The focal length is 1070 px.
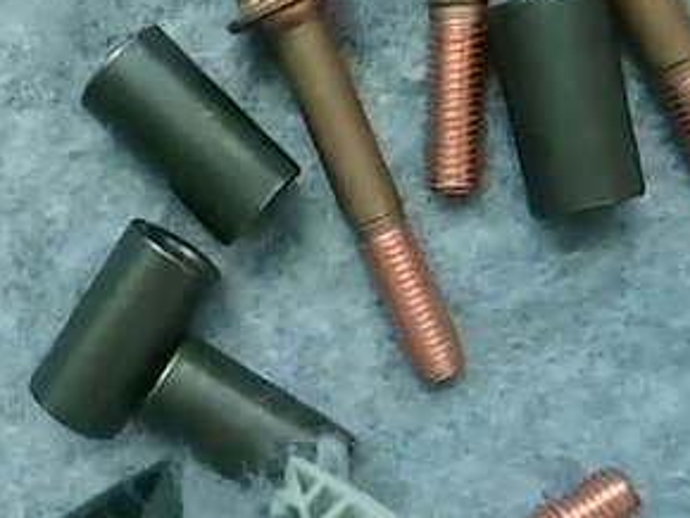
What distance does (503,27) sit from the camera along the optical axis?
172 millimetres

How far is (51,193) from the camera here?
18.4 cm

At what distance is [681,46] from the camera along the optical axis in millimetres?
174

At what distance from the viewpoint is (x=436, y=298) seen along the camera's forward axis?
182 mm

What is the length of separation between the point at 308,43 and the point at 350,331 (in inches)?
1.93

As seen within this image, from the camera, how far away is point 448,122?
0.584 ft

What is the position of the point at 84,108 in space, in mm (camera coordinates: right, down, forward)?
(-42, -25, 173)

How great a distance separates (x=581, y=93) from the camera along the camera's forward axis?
6.69 inches

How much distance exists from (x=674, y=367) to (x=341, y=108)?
0.234ft

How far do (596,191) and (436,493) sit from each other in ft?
0.19

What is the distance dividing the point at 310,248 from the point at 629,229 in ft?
0.17

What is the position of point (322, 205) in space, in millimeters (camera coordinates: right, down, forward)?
(-4, -9, 185)

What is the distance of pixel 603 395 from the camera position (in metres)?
0.19

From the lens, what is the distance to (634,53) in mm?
182

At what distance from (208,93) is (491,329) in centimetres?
6.2

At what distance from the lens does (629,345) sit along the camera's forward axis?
7.38 inches

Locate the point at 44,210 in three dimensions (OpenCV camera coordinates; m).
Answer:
(-0.052, -0.009, 0.184)
